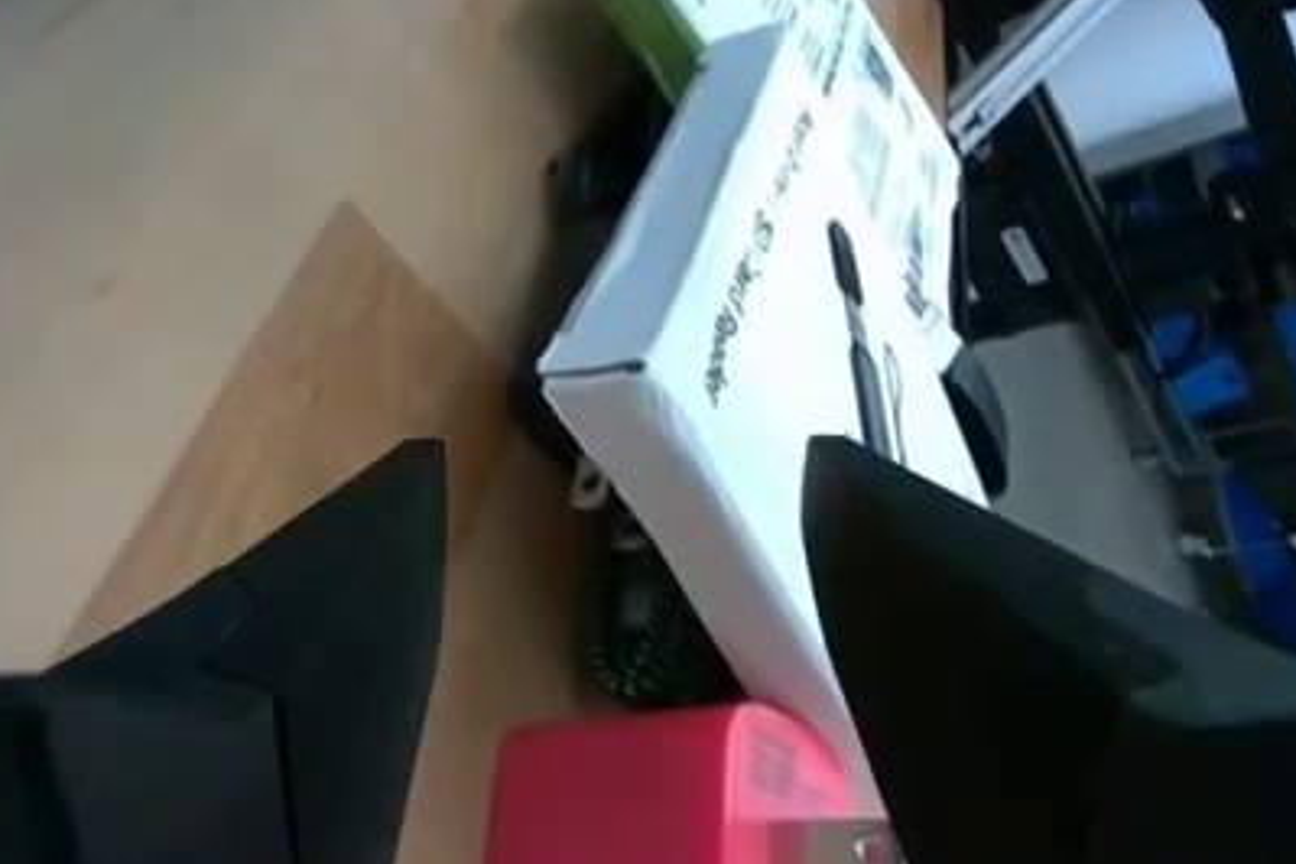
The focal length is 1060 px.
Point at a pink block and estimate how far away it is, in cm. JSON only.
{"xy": [644, 794], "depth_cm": 13.5}
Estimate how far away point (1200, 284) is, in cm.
67.4
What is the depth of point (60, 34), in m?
0.129
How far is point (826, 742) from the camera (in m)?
0.147
